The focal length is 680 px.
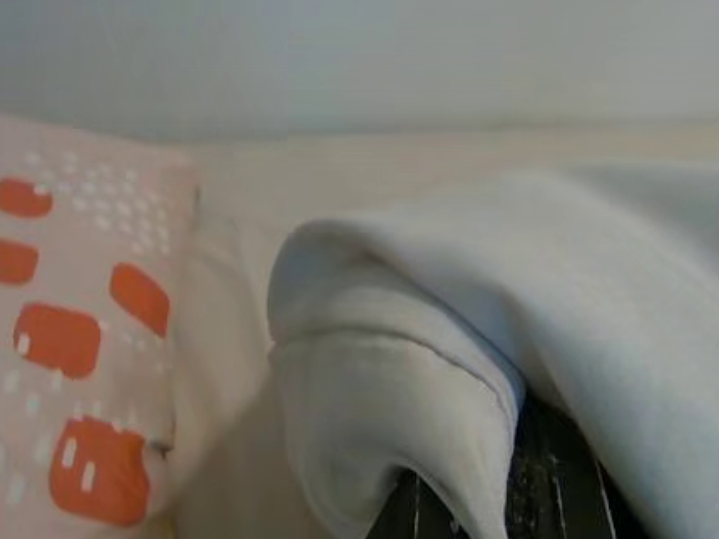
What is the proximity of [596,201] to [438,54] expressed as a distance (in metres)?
0.82

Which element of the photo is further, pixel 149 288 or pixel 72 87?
pixel 72 87

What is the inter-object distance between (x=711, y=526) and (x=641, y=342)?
0.86 inches

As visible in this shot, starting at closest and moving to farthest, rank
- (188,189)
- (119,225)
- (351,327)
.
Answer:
(351,327) < (119,225) < (188,189)

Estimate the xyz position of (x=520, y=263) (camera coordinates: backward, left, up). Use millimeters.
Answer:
(-86, -21, 1)

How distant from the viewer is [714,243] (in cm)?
11.1

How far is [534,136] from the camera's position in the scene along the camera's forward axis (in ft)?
3.08

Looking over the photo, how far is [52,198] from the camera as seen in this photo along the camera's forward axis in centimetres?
55.2

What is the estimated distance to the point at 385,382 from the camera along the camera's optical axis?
3.23 inches

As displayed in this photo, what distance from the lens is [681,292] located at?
3.59 inches

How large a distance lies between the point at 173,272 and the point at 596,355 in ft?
1.86

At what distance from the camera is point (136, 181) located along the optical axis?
2.107 feet

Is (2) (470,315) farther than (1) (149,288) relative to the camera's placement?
No

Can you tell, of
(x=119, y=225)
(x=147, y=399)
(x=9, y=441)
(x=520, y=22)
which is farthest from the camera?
(x=520, y=22)

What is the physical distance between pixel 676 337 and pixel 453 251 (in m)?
0.03

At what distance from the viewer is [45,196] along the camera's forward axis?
549mm

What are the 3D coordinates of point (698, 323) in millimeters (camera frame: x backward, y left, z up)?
(-84, -44, -7)

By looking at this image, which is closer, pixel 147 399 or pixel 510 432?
pixel 510 432

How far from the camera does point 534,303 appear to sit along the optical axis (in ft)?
0.26

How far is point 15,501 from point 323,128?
653mm

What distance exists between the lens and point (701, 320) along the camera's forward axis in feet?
0.28

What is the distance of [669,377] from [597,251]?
1.02 inches

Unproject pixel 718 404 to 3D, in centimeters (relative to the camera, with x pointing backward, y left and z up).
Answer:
(-7.1, -3.9, -1.5)
